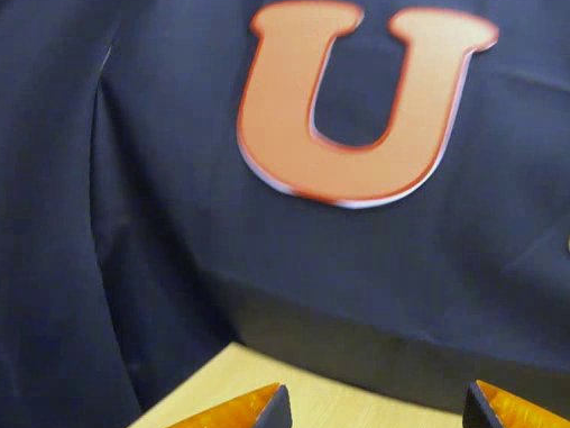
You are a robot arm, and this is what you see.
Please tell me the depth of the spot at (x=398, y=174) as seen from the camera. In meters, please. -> 0.403 m
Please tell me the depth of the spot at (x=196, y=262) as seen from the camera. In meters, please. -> 0.570 m
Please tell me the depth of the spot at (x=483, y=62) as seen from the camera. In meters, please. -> 0.328 m
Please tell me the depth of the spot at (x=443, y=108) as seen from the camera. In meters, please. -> 0.361 m
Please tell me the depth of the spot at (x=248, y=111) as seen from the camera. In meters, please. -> 0.484 m
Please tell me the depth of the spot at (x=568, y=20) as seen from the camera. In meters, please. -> 0.258 m
